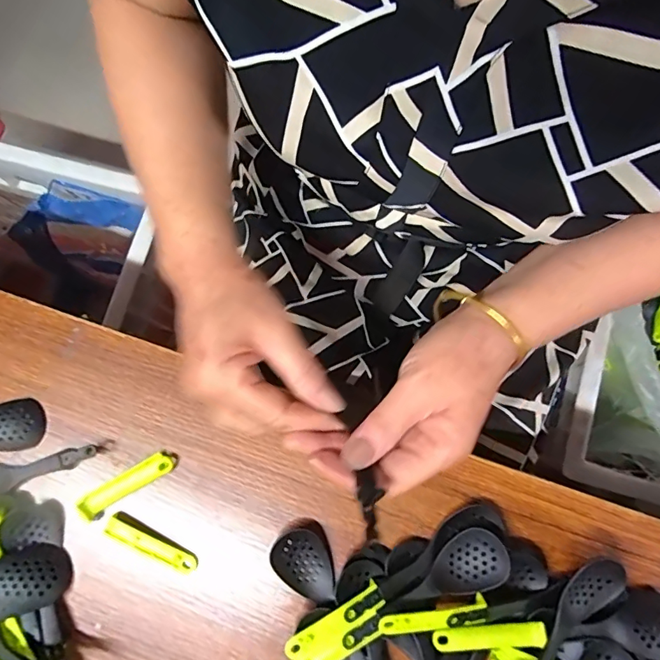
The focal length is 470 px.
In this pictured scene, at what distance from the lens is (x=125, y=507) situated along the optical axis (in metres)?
0.37

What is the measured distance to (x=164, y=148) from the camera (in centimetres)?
31.4

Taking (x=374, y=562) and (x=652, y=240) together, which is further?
(x=374, y=562)

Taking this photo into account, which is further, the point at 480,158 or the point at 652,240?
the point at 652,240

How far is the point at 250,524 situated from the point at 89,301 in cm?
85.0

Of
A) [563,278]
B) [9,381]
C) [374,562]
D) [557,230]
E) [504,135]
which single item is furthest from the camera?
[9,381]

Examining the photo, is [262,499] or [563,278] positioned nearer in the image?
[563,278]

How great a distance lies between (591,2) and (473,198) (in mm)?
95

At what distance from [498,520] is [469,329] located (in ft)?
0.54

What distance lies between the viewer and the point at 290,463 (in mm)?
371

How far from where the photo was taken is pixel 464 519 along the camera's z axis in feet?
1.16

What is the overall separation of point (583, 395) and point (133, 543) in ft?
1.72

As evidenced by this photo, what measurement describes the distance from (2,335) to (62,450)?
0.11 m

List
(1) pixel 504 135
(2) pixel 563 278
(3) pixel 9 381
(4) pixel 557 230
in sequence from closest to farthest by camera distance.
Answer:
(1) pixel 504 135, (4) pixel 557 230, (2) pixel 563 278, (3) pixel 9 381

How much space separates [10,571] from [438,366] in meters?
0.34

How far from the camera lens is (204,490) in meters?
0.37

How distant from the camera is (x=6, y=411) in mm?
373

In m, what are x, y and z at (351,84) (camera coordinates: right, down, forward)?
(0.010, -0.118, 0.225)

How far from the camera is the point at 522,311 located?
0.934ft

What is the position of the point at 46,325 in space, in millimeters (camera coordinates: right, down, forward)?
(-241, -4, 395)

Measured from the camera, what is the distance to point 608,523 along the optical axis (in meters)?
0.36

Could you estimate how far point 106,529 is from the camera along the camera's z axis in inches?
14.30

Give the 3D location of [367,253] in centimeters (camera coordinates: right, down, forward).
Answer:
(3.3, -6.8, 41.4)
